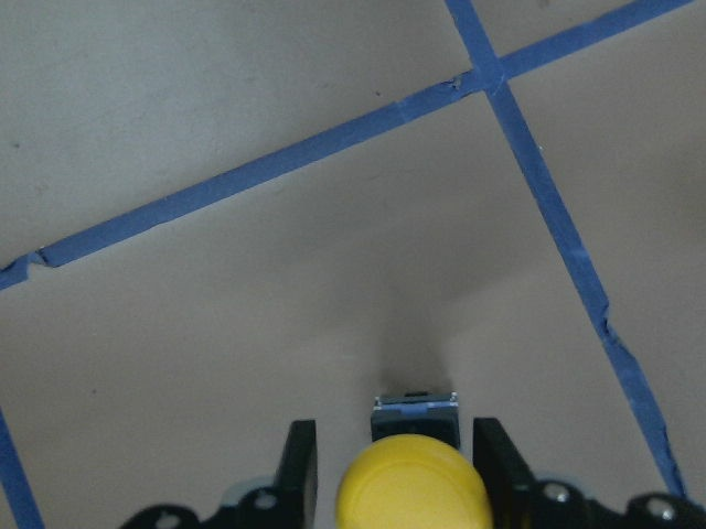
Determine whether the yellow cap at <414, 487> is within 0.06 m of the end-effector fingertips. yes
